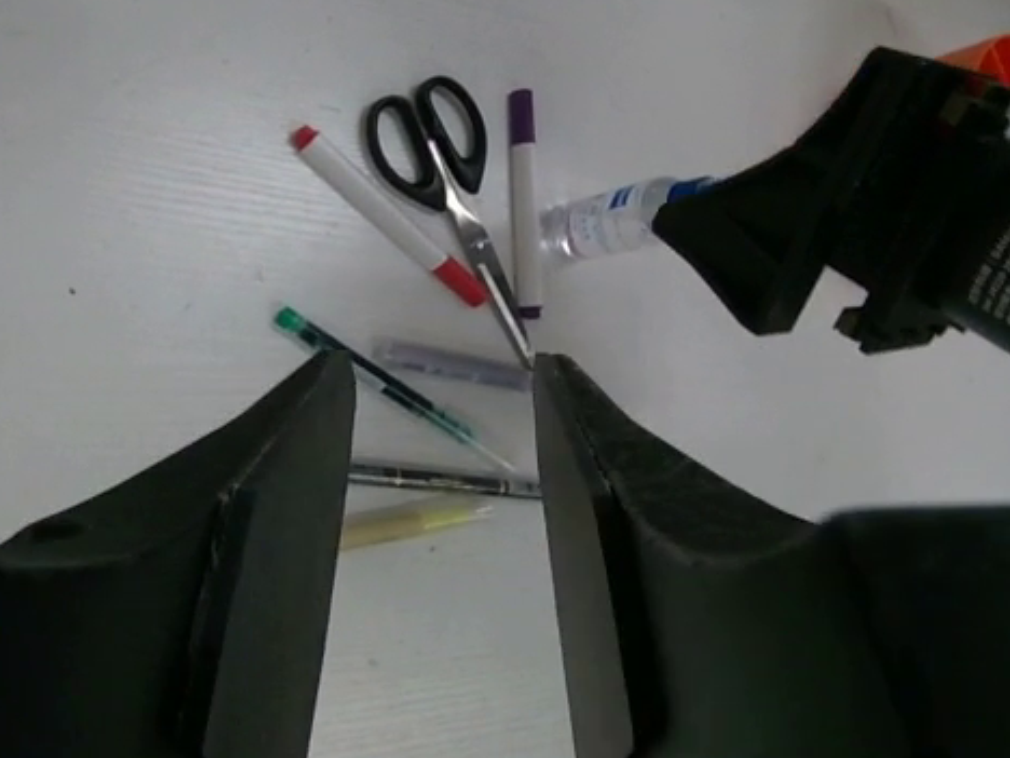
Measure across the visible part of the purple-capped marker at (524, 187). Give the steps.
Physical span ≈ 12.0 cm
Edge pixels: (520, 91), (530, 318)
Apparent span = sqrt((530 - 520)^2 + (318 - 91)^2) = 227 px
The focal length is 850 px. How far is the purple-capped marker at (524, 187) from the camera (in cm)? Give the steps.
Distance = focal length * physical span / apparent span = 850 * 12.0 / 227 = 44.9 cm
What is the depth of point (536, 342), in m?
0.448
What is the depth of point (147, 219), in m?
0.356
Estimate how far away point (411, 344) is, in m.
0.408
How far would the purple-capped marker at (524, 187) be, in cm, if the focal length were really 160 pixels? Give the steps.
Distance = focal length * physical span / apparent span = 160 * 12.0 / 227 = 8.5 cm
